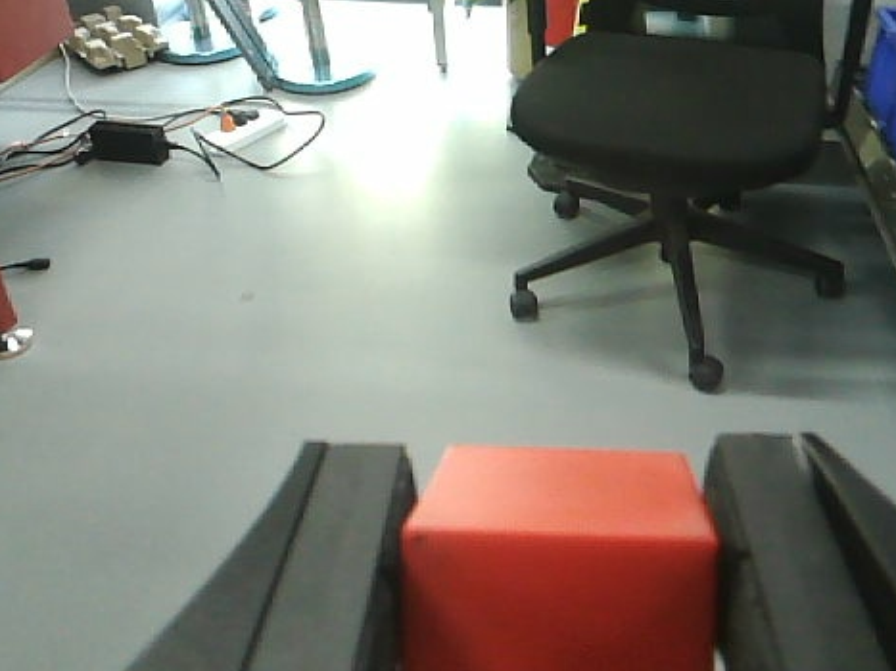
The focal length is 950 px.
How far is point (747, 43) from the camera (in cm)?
182.2
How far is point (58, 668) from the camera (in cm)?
117.7
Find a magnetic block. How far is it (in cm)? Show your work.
Pixel: (561, 593)
Endpoints: (403, 589), (716, 589)
Apparent size = 716 − 403 = 313 px
True size ≈ 3.1 cm
Distance from the camera = focal length × true size ÷ apparent size = 950 × 3.1 ÷ 313 = 9.4 cm
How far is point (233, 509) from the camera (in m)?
1.391
